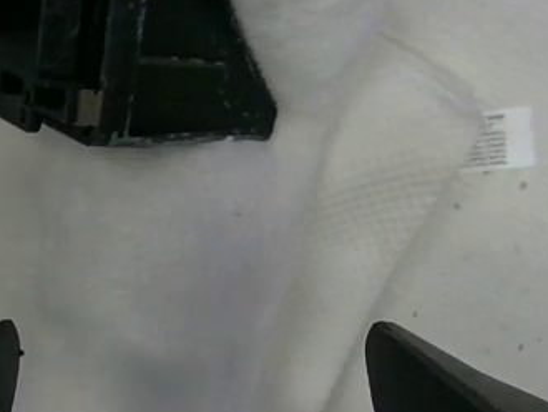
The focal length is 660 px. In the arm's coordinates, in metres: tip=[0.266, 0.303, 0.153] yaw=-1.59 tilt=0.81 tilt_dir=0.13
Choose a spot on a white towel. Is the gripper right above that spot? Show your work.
White towel: at (211, 276)
Going straight down, the gripper lands at: (222, 300)
Error right in the image: about -0.004 m
Error up in the image: about 0.008 m
Image right, in the arm's axes = (cos(yaw), sin(yaw)) = (cos(-1.59), sin(-1.59)) = (-0.019, -1.000)
Image up, in the arm's axes = (-sin(yaw), cos(yaw)) = (1.000, -0.019)
Move = error right * image right + error up * image up = -0.004 * (-0.019, -1.000) + 0.008 * (1.000, -0.019) = (0.008, 0.004) m
New position = tip + move = (0.266, 0.303) + (0.008, 0.004) = (0.274, 0.307) m
Length of the move = sqrt(0.008^2 + 0.004^2) = 0.009 m
Lined up (within 0.02 m)? 0.009 < 0.02, so yes
